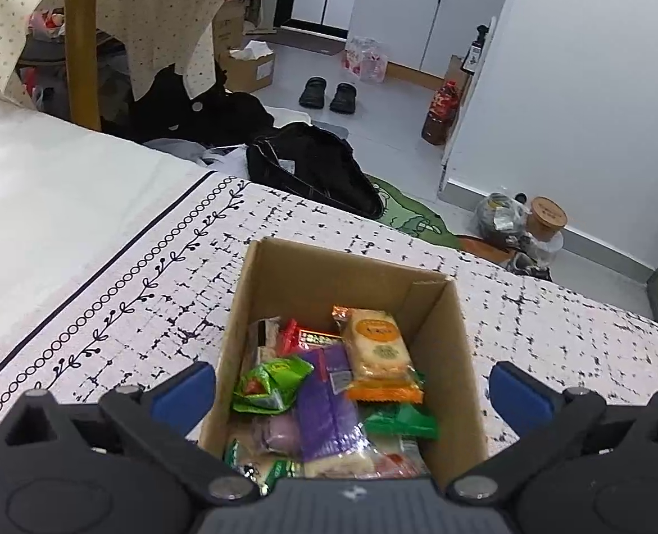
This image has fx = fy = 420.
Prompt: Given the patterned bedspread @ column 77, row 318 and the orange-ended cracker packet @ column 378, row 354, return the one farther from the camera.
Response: The patterned bedspread.

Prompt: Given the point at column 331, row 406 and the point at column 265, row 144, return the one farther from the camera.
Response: The point at column 265, row 144.

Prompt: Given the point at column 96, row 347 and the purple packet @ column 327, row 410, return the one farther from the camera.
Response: The point at column 96, row 347.

